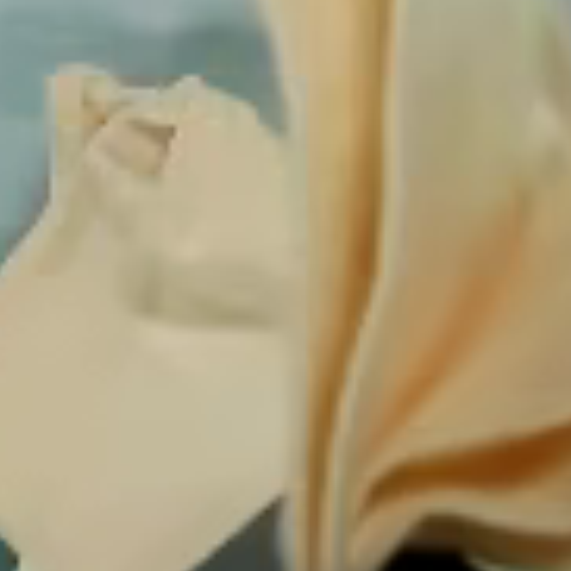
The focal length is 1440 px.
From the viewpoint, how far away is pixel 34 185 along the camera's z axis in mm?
521

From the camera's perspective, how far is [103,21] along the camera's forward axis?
517 millimetres

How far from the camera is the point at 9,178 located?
0.53m

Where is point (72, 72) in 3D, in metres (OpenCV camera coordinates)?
(-0.076, -0.076, 0.513)

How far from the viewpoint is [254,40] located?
1.586 ft

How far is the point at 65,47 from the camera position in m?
0.52

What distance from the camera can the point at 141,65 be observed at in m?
0.51

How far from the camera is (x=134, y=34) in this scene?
1.670 ft

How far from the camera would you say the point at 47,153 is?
0.52 m

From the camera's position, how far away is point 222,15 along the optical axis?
491mm
